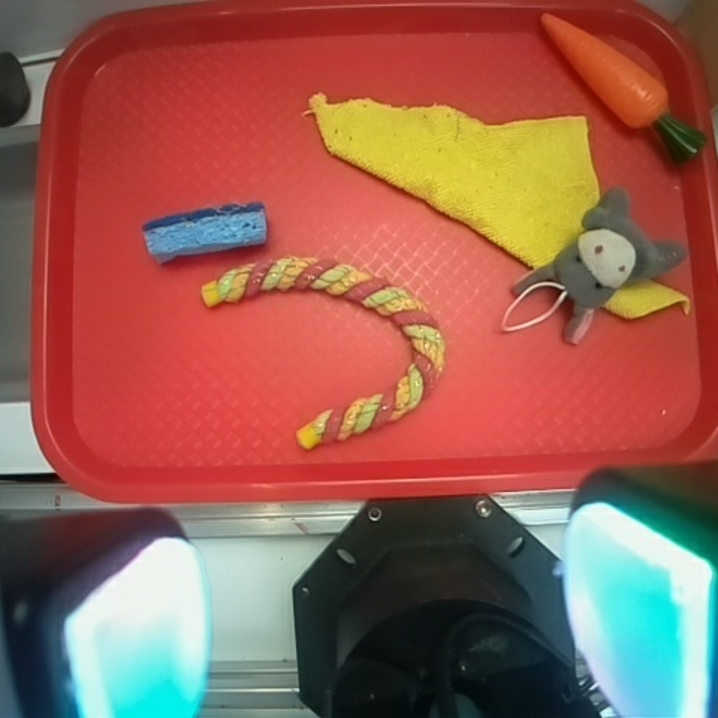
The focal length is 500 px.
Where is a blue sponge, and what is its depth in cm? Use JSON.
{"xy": [205, 231], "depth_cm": 26.4}
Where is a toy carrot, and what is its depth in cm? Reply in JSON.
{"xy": [620, 83], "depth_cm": 28.2}
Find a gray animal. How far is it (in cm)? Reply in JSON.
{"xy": [606, 265], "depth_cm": 24.8}
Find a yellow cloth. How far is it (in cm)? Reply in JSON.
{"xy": [491, 174], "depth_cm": 28.4}
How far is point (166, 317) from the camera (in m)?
0.282
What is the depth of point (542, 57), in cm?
30.2
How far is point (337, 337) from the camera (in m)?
0.284
